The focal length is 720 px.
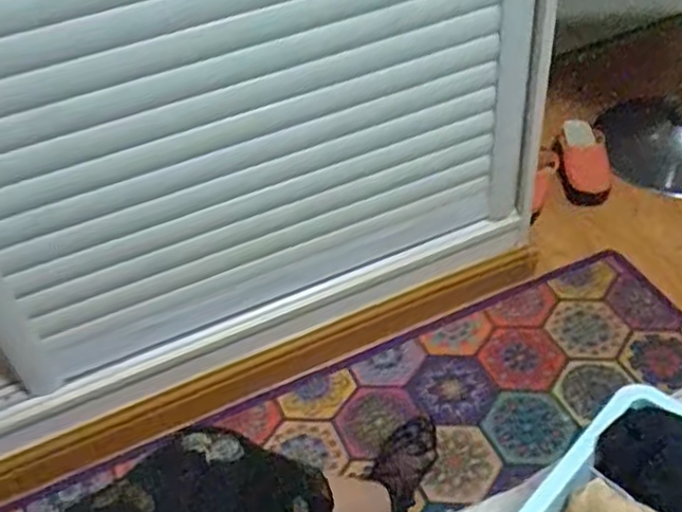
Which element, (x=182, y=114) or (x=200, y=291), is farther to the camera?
(x=200, y=291)

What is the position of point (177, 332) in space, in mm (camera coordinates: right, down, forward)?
(-238, 112, 1054)

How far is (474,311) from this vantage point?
121.4 centimetres

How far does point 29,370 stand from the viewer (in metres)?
0.987

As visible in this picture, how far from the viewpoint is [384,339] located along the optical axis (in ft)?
3.938

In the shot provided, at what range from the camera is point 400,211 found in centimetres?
109.1

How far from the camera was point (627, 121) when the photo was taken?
4.879ft

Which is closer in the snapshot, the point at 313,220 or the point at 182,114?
the point at 182,114

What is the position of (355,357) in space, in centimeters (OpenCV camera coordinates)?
(2.5, 16.8, 118.9)

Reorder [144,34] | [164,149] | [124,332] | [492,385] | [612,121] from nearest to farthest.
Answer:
[144,34], [164,149], [124,332], [492,385], [612,121]

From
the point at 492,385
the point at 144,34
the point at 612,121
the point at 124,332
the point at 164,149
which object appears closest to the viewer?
the point at 144,34

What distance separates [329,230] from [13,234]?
42.0cm

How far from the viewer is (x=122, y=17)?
747 millimetres

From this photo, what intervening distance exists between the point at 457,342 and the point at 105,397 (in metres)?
0.551

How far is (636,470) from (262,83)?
1.926 ft

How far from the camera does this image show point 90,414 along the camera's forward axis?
105.0 centimetres

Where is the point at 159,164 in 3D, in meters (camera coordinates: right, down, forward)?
(-0.219, -0.110, 0.873)

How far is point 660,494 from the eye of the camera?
18.03 inches

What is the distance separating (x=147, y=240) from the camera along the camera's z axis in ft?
3.107

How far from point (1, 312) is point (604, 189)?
1.046m

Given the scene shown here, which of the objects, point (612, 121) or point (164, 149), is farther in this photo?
point (612, 121)

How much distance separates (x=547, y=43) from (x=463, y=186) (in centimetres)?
24.1

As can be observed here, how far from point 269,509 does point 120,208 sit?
447 mm
